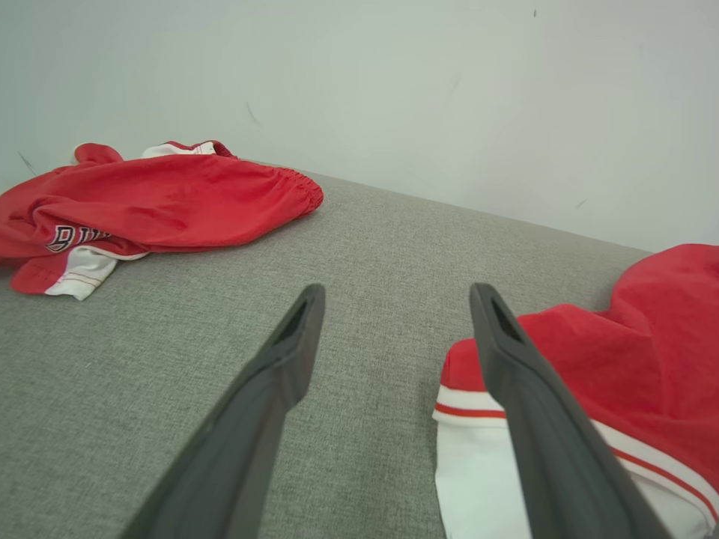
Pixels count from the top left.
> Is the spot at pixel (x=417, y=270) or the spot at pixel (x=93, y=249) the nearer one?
the spot at pixel (x=93, y=249)
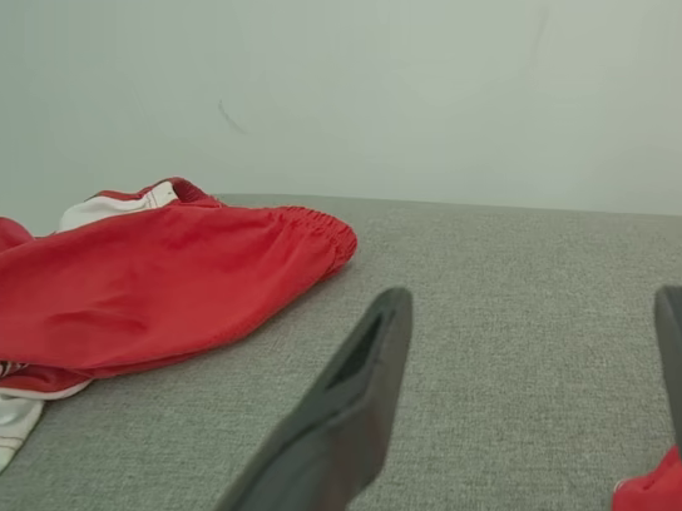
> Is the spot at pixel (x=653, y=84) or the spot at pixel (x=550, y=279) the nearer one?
the spot at pixel (x=550, y=279)
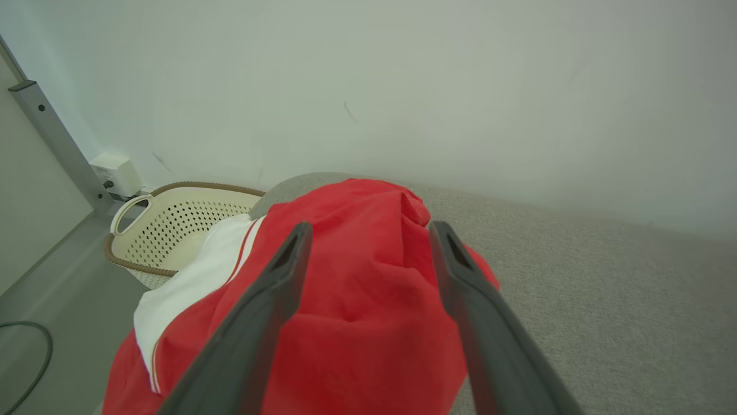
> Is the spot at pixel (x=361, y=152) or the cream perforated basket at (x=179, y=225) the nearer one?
the spot at pixel (x=361, y=152)
